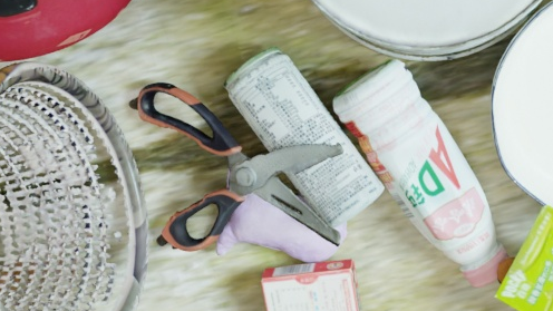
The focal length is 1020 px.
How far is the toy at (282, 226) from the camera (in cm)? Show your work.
Edges: (236, 208), (327, 260)
Actual size ≈ 8.7 cm
Size in pixels = sqrt((327 - 236)^2 + (260 - 208)^2) = 105 px
Depth = focal length * actual size / size in pixels = 1020 * 8.7 / 105 = 84.5 cm
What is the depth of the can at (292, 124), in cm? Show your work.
Edges: (246, 61), (358, 213)
Actual size ≈ 15.1 cm
Size in pixels = sqrt((358 - 246)^2 + (213 - 61)^2) = 189 px
Depth = focal length * actual size / size in pixels = 1020 * 15.1 / 189 = 81.5 cm
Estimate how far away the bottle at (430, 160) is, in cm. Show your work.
Edges: (361, 77), (495, 280)
Actual size ≈ 19.8 cm
Size in pixels = sqrt((495 - 361)^2 + (280 - 77)^2) = 243 px
Depth = focal length * actual size / size in pixels = 1020 * 19.8 / 243 = 83.1 cm
